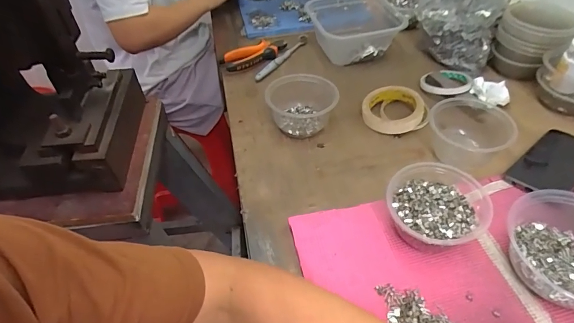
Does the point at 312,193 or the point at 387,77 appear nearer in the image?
the point at 312,193

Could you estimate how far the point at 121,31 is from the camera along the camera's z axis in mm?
797

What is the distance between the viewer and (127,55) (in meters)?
0.844

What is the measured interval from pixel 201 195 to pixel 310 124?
18.16 inches

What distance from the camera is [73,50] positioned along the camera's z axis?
531 millimetres

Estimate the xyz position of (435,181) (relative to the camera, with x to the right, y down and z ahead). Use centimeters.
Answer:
(18.7, 2.5, 46.1)

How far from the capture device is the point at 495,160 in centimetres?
54.6

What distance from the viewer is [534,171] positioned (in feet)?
2.208

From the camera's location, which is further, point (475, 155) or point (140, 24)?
point (140, 24)

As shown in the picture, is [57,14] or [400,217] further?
[57,14]

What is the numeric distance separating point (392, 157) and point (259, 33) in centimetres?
43.5

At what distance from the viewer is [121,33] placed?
79.8 cm

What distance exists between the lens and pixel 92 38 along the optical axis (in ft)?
2.775

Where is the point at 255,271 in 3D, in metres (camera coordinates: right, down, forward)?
(-0.029, 0.101, 0.339)

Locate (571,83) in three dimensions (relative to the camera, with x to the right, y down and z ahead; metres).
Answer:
(0.443, -0.121, 0.570)

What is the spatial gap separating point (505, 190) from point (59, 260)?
1.684 feet

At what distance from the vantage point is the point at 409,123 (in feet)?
1.903

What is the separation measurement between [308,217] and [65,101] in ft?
1.306

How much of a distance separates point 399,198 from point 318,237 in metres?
0.110

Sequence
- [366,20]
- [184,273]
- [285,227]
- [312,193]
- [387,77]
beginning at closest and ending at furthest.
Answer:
1. [184,273]
2. [285,227]
3. [312,193]
4. [387,77]
5. [366,20]

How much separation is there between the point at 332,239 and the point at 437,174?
0.507 feet

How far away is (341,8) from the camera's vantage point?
0.810m

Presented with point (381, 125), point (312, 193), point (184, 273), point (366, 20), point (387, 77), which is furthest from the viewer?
point (366, 20)
